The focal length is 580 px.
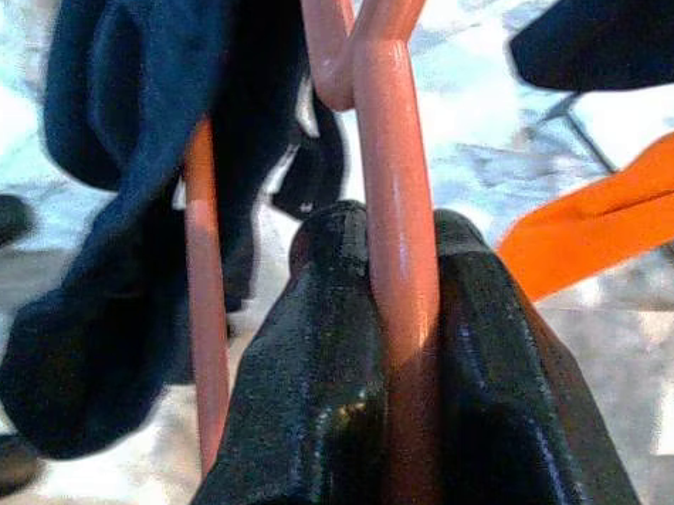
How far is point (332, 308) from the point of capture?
0.212 feet

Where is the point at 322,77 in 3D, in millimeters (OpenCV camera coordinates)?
(-2, -26, 82)

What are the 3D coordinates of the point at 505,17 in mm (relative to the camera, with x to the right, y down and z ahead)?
(352, -488, 1156)

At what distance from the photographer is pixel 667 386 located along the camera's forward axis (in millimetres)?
975

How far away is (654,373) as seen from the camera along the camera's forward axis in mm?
975

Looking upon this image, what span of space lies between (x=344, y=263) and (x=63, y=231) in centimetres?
75.7

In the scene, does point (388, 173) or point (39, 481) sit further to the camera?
point (39, 481)

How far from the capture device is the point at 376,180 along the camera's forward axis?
0.069m

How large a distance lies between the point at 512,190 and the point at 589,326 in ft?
0.862

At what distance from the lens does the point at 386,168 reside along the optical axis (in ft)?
0.223

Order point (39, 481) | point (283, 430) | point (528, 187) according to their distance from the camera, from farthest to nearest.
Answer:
point (528, 187), point (39, 481), point (283, 430)

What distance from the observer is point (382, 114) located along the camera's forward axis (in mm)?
68

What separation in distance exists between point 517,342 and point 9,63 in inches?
36.10

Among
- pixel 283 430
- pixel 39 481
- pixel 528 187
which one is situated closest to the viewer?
pixel 283 430

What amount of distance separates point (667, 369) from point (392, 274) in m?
1.096

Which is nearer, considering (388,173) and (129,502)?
(388,173)

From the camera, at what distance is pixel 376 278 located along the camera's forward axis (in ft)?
0.221

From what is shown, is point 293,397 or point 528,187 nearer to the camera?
point 293,397

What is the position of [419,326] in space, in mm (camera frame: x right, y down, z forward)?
(9, 8, 66)

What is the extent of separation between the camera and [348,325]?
0.205 ft

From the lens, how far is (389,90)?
0.227ft

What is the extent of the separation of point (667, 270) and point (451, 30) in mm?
611

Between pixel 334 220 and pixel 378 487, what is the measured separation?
3.5cm
